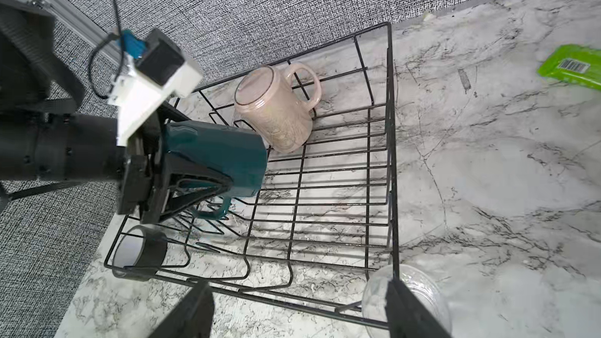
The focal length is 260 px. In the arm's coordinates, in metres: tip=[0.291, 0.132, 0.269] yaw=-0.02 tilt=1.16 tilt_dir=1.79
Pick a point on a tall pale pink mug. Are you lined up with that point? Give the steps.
Tall pale pink mug: pixel (268, 105)
Going straight down, the gripper lands at: (410, 336)
Error right in the picture ≈ -0.114 m
Error up in the picture ≈ 0.254 m
Picture right, in the arm's axes = (cos(yaw), sin(yaw)) = (cos(-0.02), sin(-0.02)) = (1.000, -0.020)
Picture up, in the arm's axes = (-sin(yaw), cos(yaw)) = (0.020, 1.000)
Move = error right * picture right + error up * picture up = -0.114 * (1.000, -0.020) + 0.254 * (0.020, 1.000) = (-0.109, 0.256) m
Goal = tip + move = (0.291, 0.132) + (-0.109, 0.256) = (0.182, 0.388) m
Length of the move = sqrt((-0.109)^2 + 0.256^2) = 0.278 m
Lined up (within 0.02 m)? 0.278 >= 0.02, so no
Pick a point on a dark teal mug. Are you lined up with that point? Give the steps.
Dark teal mug: pixel (224, 148)
Going straight down, the gripper lands at: (410, 336)
Error right in the picture ≈ -0.121 m
Error up in the picture ≈ 0.147 m
Picture right, in the arm's axes = (cos(yaw), sin(yaw)) = (cos(-0.02), sin(-0.02)) = (1.000, -0.020)
Picture up, in the arm's axes = (-sin(yaw), cos(yaw)) = (0.020, 1.000)
Move = error right * picture right + error up * picture up = -0.121 * (1.000, -0.020) + 0.147 * (0.020, 1.000) = (-0.118, 0.149) m
Goal = tip + move = (0.291, 0.132) + (-0.118, 0.149) = (0.173, 0.281) m
Length of the move = sqrt((-0.118)^2 + 0.149^2) = 0.190 m
Lined up (within 0.02 m)? 0.190 >= 0.02, so no
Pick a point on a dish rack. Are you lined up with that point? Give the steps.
Dish rack: pixel (298, 243)
Going straight down, the gripper lands at: (410, 336)
Error right in the picture ≈ -0.136 m
Error up in the picture ≈ 0.111 m
Picture right, in the arm's axes = (cos(yaw), sin(yaw)) = (cos(-0.02), sin(-0.02)) = (1.000, -0.020)
Picture up, in the arm's axes = (-sin(yaw), cos(yaw)) = (0.020, 1.000)
Move = error right * picture right + error up * picture up = -0.136 * (1.000, -0.020) + 0.111 * (0.020, 1.000) = (-0.134, 0.114) m
Goal = tip + move = (0.291, 0.132) + (-0.134, 0.114) = (0.157, 0.246) m
Length of the move = sqrt((-0.134)^2 + 0.114^2) = 0.176 m
Lined up (within 0.02 m)? 0.176 >= 0.02, so no
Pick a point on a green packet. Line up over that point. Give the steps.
Green packet: pixel (565, 68)
Going straight down, the gripper lands at: (410, 336)
Error right in the picture ≈ 0.245 m
Error up in the picture ≈ 0.250 m
Picture right, in the arm's axes = (cos(yaw), sin(yaw)) = (cos(-0.02), sin(-0.02)) = (1.000, -0.020)
Picture up, in the arm's axes = (-sin(yaw), cos(yaw)) = (0.020, 1.000)
Move = error right * picture right + error up * picture up = 0.245 * (1.000, -0.020) + 0.250 * (0.020, 1.000) = (0.250, 0.245) m
Goal = tip + move = (0.291, 0.132) + (0.250, 0.245) = (0.541, 0.377) m
Length of the move = sqrt(0.250^2 + 0.245^2) = 0.350 m
Already lined up (within 0.02 m)? 0.350 >= 0.02, so no
